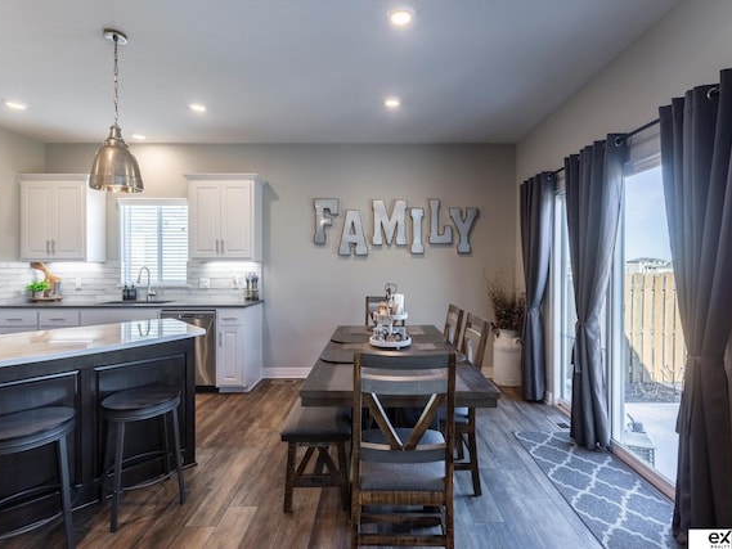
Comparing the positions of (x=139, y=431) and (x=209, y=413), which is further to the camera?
(x=209, y=413)

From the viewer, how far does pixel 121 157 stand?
8.46 ft

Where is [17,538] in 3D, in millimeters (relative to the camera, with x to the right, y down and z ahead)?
(-1821, 1376, 2015)

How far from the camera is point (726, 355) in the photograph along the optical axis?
2064 mm

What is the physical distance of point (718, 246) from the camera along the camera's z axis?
195 cm

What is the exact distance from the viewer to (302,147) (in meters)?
5.05

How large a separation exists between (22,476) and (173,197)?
3.66 metres

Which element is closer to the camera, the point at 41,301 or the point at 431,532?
the point at 431,532

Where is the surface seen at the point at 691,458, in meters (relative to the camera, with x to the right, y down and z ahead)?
(1.61, 0.91, 2.04)

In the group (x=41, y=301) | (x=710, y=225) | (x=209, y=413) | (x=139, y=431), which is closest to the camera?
(x=710, y=225)

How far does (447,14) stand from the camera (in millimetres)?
2492

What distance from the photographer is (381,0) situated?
2353mm

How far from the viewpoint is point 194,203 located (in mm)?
4675

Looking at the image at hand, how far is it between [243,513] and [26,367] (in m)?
1.41

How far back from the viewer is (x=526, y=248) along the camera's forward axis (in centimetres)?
447

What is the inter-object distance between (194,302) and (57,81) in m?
2.51

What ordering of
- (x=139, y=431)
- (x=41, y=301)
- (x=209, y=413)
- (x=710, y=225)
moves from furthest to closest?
(x=41, y=301)
(x=209, y=413)
(x=139, y=431)
(x=710, y=225)

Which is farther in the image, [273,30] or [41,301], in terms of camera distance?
[41,301]

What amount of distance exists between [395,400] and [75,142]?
5377 mm

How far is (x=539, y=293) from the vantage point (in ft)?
13.9

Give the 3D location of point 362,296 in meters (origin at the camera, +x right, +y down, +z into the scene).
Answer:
(-0.06, 0.28, 5.07)

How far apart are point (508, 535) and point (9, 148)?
6.15 m

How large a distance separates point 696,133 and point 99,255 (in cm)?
572
